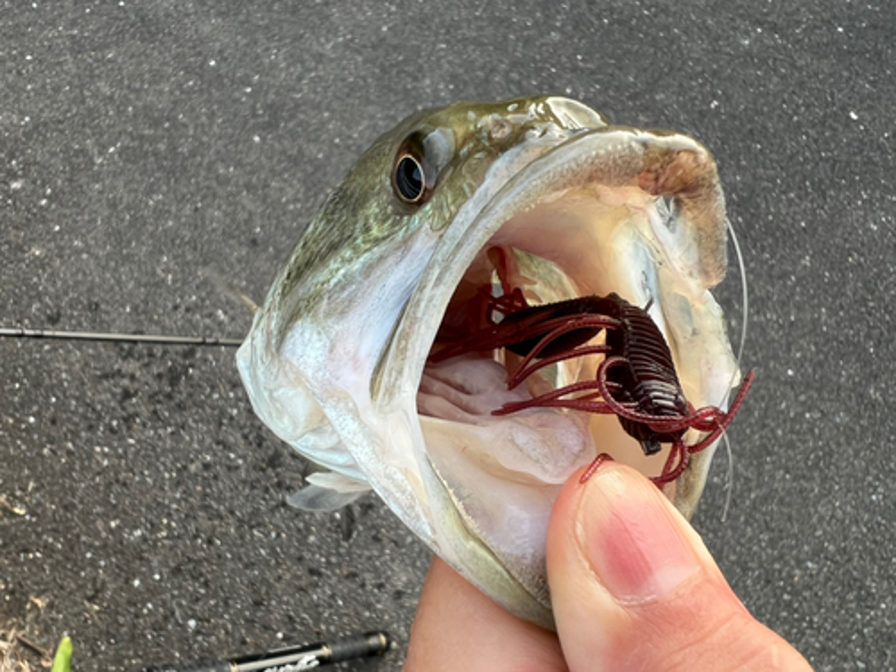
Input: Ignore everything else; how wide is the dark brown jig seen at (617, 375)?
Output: Best guess: 1.8 cm.
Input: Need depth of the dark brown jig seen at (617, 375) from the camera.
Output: About 20.3 cm.
